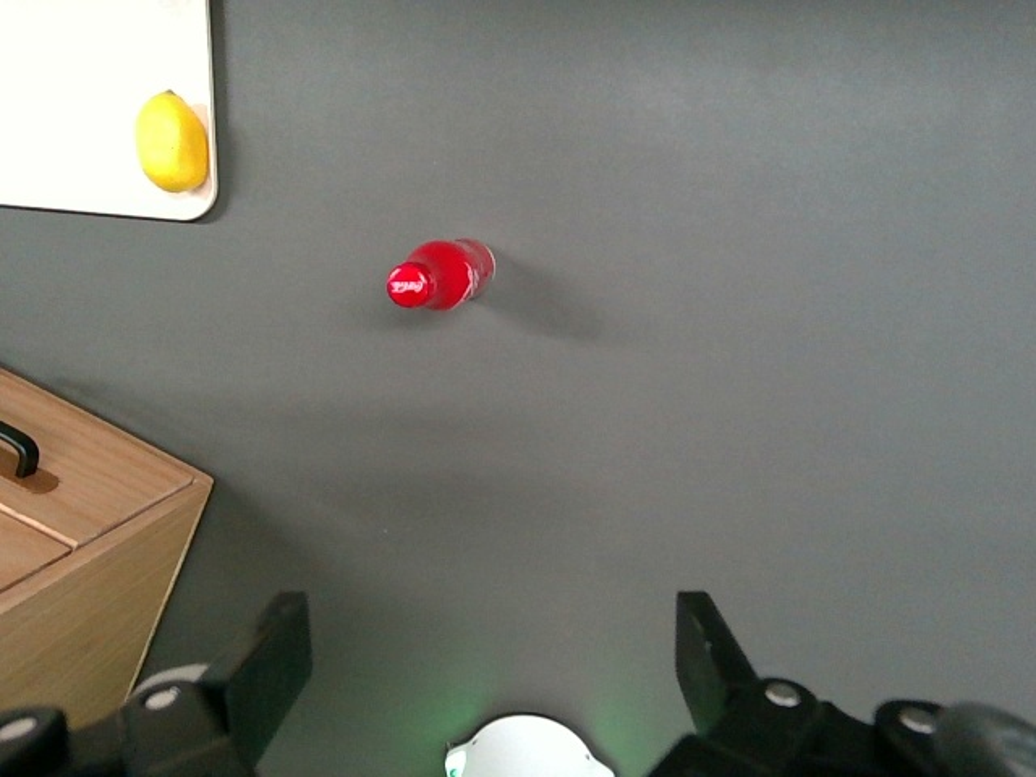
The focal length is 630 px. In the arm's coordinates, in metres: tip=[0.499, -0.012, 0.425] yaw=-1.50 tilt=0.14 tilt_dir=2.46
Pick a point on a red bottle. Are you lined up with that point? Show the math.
Red bottle: at (444, 274)
Spot straight below the gripper: (562, 337)
Error right in the picture ≈ -0.072 m
Error up in the picture ≈ 0.067 m
Picture right, in the arm's axes = (cos(yaw), sin(yaw)) = (cos(-1.50), sin(-1.50)) = (0.071, -0.997)
Picture up, in the arm's axes = (-sin(yaw), cos(yaw)) = (0.997, 0.071)
Move = error right × picture right + error up × picture up = -0.072 × (0.071, -0.997) + 0.067 × (0.997, 0.071) = (0.062, 0.077) m
New position = tip + move = (0.499, -0.012) + (0.062, 0.077) = (0.561, 0.065) m
Distance to move = √(0.062² + 0.077²) = 0.099 m
Lined up (within 0.02 m)? 0.099 ≥ 0.02, so no
